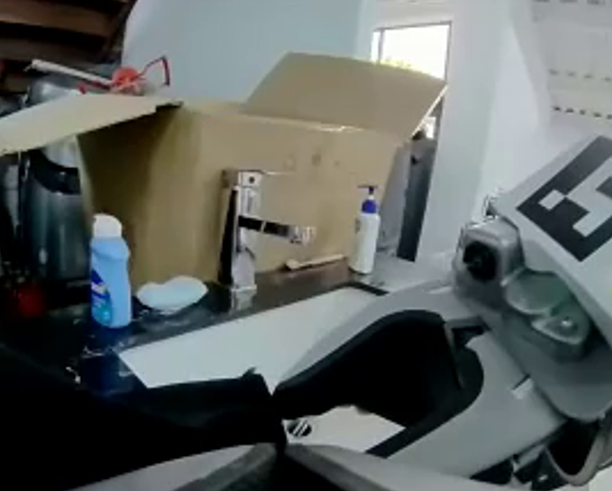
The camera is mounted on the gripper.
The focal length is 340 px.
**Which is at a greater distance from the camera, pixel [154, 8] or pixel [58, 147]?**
pixel [154, 8]

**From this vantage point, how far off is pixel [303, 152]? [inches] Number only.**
22.6

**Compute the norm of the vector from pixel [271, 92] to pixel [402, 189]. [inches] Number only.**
33.4

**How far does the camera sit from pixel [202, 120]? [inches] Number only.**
16.8

